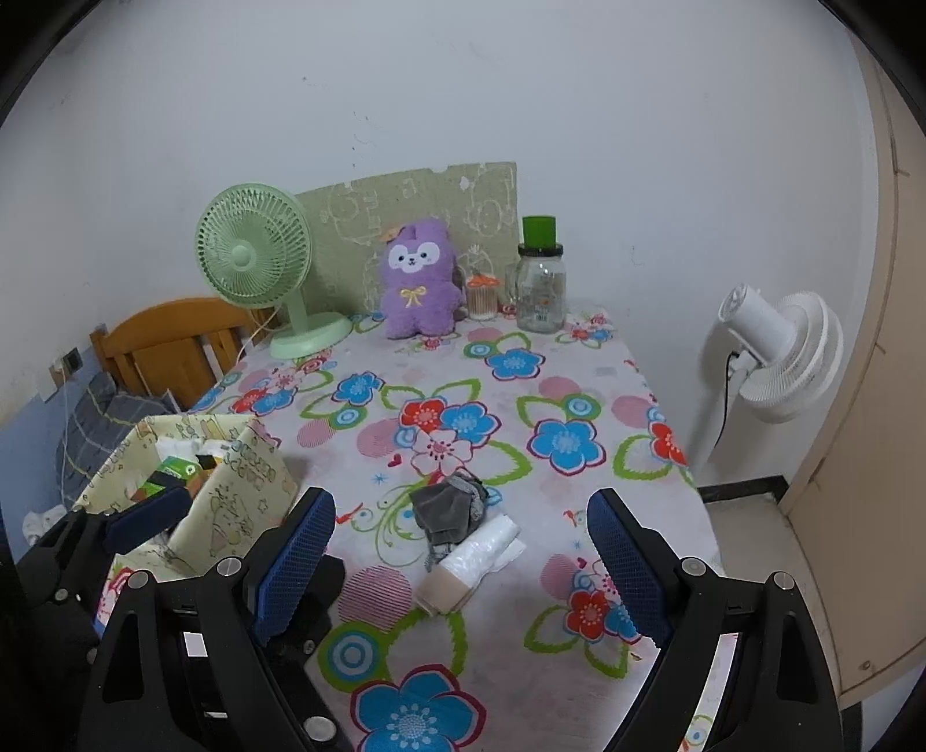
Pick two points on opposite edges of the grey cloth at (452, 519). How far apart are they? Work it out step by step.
Real span ≈ 5.0 cm
Opposite edges: (420, 527), (484, 512)
Span in pixels = sqrt((484 - 420)^2 + (527 - 512)^2) = 66 px
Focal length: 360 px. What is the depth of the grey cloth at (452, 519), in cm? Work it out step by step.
Depth = focal length * real span / span in pixels = 360 * 5.0 / 66 = 27.3 cm
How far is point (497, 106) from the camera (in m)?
0.473
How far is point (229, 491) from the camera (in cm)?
22.5
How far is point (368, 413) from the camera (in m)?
0.428
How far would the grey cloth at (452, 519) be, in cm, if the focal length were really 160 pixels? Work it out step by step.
Depth = focal length * real span / span in pixels = 160 * 5.0 / 66 = 12.1 cm
